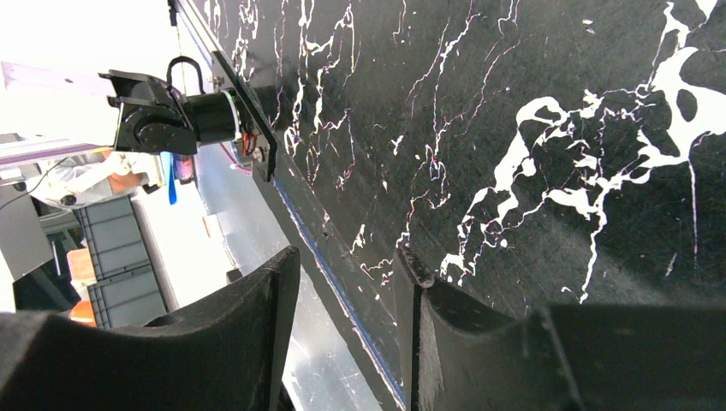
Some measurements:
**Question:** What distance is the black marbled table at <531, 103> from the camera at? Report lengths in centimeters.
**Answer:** 16

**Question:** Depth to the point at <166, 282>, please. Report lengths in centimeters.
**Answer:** 222

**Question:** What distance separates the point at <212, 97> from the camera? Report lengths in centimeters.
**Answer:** 45

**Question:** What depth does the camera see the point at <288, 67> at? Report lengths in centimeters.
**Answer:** 34

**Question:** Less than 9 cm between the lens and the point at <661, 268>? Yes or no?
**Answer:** No.

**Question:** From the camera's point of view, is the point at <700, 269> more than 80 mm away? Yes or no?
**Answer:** Yes.

